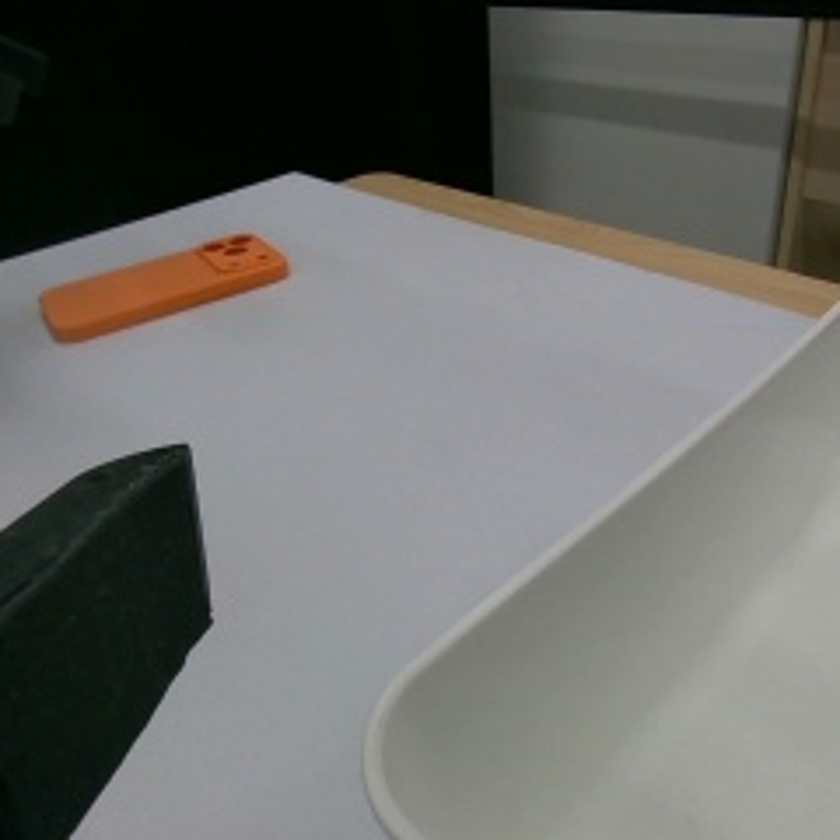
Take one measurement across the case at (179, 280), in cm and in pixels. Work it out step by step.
Real size ≈ 15.0 cm
Opposite edges: (47, 321), (278, 250)
Size in the image = sqrt((278 - 47)^2 + (321 - 250)^2) = 242 px
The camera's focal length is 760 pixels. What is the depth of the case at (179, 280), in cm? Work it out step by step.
Depth = focal length * real size / size in the image = 760 * 15.0 / 242 = 47.1 cm
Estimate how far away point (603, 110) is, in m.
1.619
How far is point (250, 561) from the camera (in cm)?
28.9
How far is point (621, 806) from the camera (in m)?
0.198
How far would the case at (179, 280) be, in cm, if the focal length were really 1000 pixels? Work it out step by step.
Depth = focal length * real size / size in the image = 1000 * 15.0 / 242 = 62.0 cm
